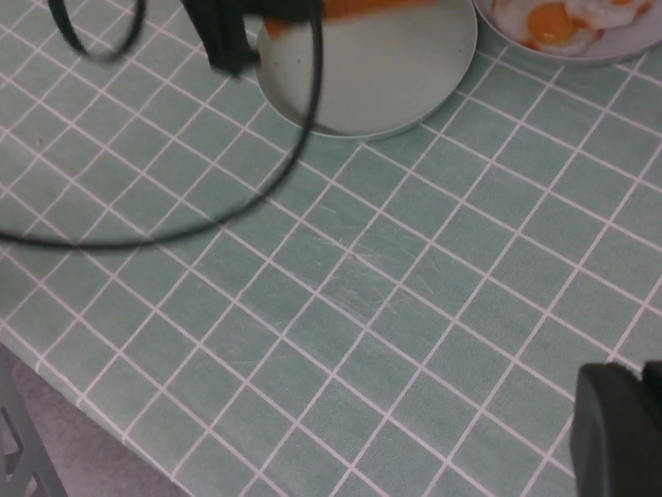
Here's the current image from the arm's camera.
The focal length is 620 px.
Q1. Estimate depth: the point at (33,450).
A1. approx. 58.0 centimetres

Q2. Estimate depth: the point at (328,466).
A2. approx. 41.1 centimetres

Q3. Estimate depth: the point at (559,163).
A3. approx. 45.6 centimetres

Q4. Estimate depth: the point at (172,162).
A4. approx. 54.3 centimetres

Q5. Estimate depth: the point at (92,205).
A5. approx. 54.4 centimetres

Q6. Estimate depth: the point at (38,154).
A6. approx. 58.1 centimetres

